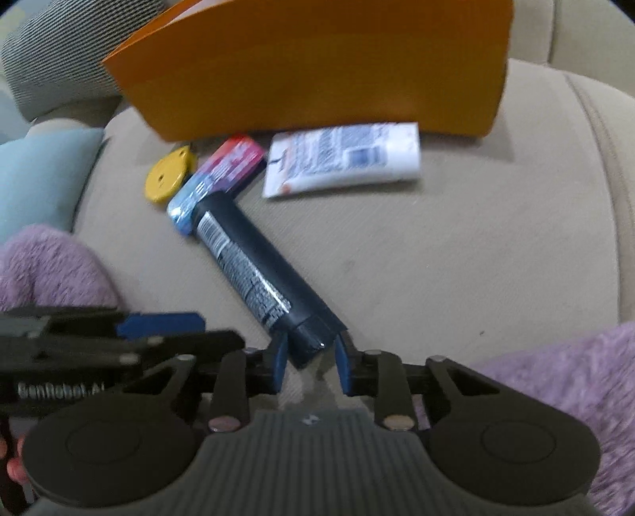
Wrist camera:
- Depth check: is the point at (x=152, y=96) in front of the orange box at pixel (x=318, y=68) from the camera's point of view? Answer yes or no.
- no
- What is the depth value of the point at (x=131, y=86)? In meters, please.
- about 0.197 m
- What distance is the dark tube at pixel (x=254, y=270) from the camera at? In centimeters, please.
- about 17.9 cm
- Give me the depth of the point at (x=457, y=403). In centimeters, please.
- about 6.2 cm
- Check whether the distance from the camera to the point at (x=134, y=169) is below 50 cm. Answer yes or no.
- yes
